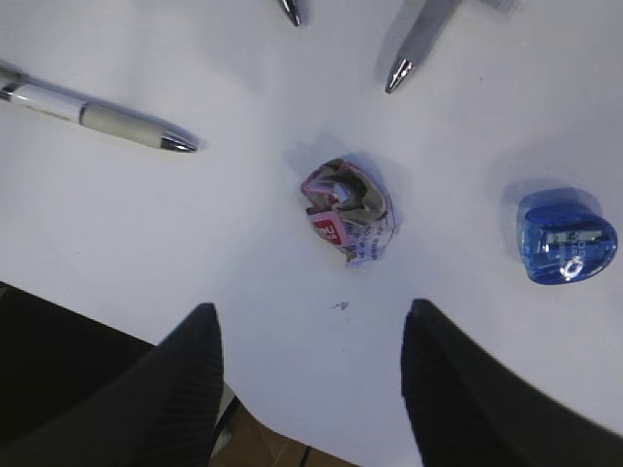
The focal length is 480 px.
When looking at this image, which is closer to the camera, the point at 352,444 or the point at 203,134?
the point at 203,134

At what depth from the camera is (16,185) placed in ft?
0.83

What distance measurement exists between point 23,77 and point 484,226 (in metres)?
0.24

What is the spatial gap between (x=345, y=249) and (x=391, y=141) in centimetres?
5.8

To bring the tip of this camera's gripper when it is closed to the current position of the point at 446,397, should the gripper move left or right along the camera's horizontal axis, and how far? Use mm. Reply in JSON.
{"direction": "right", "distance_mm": 26}

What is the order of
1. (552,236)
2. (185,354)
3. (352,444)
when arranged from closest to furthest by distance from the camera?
(185,354)
(552,236)
(352,444)

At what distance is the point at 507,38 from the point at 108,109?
189mm

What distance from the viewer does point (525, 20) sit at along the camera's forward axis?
21.5 cm

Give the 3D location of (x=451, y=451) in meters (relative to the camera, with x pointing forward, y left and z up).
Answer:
(0.086, -0.025, -0.042)

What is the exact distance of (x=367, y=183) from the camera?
21.8 cm

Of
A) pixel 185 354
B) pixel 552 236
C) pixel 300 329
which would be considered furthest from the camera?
pixel 300 329

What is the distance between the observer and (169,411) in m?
0.08

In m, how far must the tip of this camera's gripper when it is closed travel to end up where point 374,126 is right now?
0.13

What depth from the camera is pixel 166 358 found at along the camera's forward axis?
0.09 metres

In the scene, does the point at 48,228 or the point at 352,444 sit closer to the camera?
the point at 48,228

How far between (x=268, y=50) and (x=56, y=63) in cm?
10.3

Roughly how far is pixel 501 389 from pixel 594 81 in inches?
7.65

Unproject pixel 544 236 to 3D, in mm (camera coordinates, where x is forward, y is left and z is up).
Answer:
(226, -109, -10)

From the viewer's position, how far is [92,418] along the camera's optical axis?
71 millimetres

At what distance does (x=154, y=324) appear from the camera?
0.28m

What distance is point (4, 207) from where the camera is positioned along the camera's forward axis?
0.844 ft

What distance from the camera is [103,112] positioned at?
0.751 ft

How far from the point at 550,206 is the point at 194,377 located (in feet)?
0.66

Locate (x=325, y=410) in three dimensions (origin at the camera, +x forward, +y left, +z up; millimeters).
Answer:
(287, -7, -117)

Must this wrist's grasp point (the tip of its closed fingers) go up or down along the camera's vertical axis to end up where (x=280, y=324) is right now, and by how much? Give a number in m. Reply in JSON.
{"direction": "down", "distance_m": 0.036}

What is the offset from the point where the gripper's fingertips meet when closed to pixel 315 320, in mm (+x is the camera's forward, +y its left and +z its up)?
(147, -3, -34)

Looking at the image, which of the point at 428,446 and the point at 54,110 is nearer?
the point at 428,446
